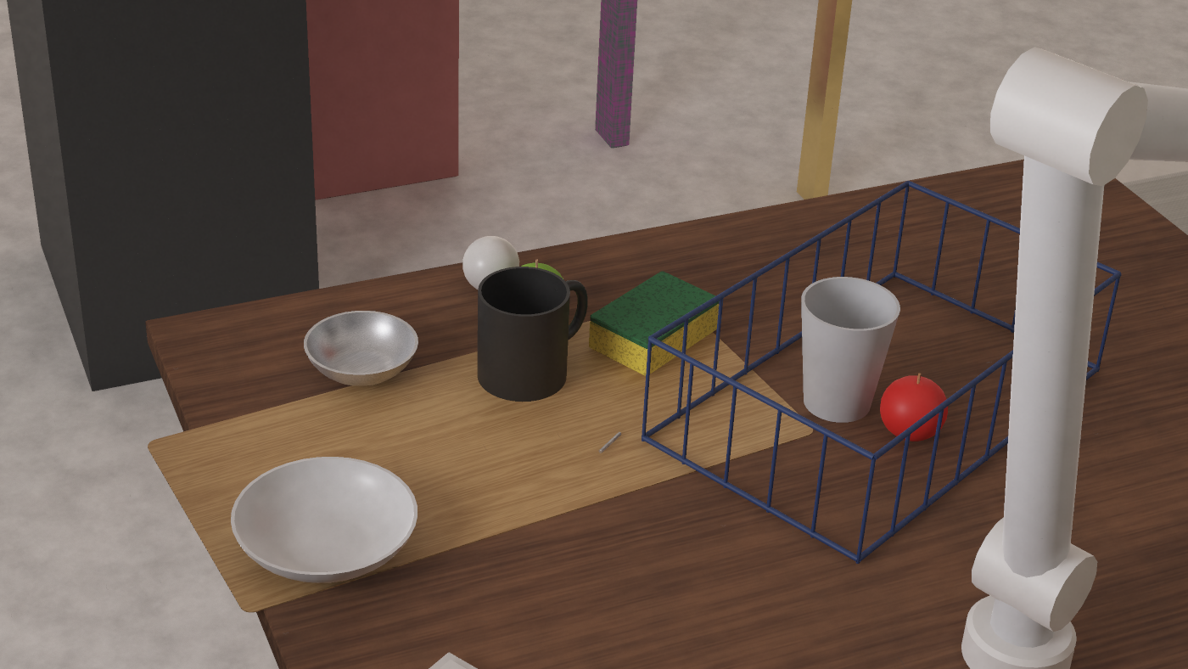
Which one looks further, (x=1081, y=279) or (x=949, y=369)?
(x=949, y=369)

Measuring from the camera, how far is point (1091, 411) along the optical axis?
1.800m

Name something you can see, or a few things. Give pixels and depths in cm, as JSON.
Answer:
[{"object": "cup", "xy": [844, 351], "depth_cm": 171.1}, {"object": "ball", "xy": [488, 258], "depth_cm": 188.9}]

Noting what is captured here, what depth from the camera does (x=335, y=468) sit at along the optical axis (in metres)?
1.636

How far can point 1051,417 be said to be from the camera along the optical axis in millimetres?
1318

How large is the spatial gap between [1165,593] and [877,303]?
365 millimetres

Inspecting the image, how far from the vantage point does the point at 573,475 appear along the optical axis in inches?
66.40

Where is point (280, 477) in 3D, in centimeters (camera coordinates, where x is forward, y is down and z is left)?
(162.2, 12.0, 26.4)

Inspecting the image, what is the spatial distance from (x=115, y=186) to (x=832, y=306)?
63.17 inches

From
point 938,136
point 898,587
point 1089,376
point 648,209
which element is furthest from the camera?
point 938,136

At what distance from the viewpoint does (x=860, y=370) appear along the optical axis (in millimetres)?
1727

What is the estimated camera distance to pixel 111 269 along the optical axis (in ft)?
10.209

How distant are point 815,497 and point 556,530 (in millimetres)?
220

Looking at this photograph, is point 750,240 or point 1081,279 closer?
point 1081,279

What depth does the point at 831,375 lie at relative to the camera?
173.3 cm

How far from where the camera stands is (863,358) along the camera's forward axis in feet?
5.636

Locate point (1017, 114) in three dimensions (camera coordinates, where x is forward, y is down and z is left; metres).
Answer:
(1.162, -0.133, -0.256)

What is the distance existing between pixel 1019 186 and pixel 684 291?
0.495 m
